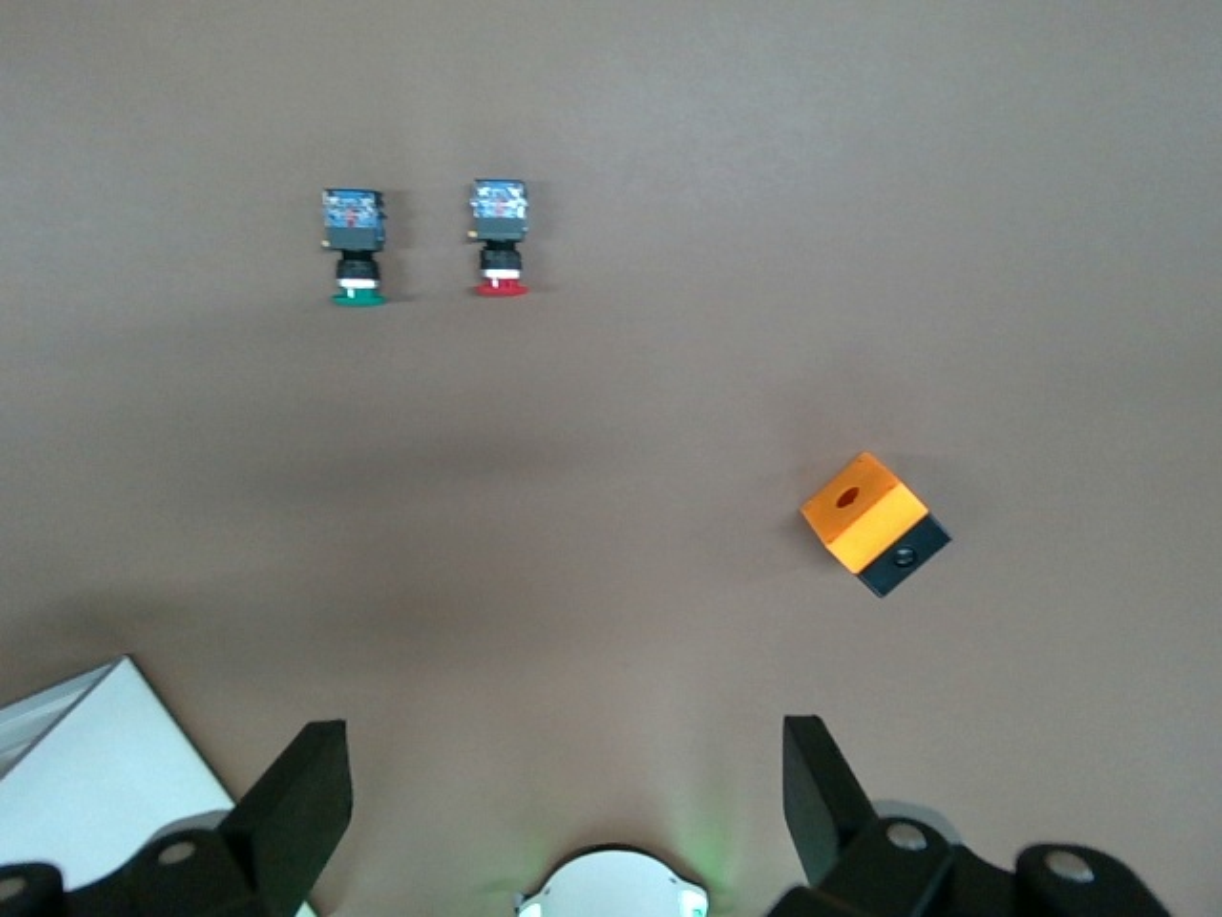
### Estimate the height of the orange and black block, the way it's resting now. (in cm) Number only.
7.8

